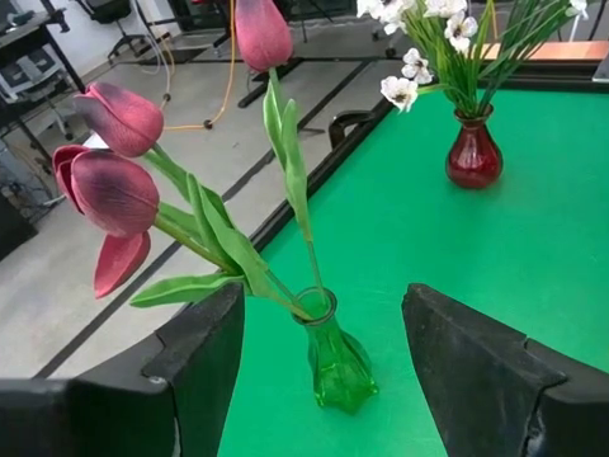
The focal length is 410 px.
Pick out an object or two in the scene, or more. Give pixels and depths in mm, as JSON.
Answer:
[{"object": "green vase", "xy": [336, 362], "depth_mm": 343}]

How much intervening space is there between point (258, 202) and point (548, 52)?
4.711ft

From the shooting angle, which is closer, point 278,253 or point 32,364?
point 278,253

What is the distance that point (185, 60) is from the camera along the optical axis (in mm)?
3769

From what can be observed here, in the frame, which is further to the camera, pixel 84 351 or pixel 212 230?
pixel 84 351

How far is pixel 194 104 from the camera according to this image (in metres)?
3.014

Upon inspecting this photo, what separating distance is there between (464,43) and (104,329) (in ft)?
5.552

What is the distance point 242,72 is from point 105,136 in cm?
325.6

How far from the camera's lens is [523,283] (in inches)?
16.83

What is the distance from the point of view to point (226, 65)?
343.7 centimetres

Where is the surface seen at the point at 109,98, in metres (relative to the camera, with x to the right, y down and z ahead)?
(-0.101, -0.067, 0.205)

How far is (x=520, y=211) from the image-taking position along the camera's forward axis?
19.62 inches

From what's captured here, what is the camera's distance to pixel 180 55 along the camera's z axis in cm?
385.1

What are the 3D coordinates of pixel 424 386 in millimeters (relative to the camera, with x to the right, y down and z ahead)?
(26, 34, 90)

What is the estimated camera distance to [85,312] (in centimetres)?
174.1

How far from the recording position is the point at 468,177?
534 mm

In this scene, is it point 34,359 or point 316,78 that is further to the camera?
point 316,78

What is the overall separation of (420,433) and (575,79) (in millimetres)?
593
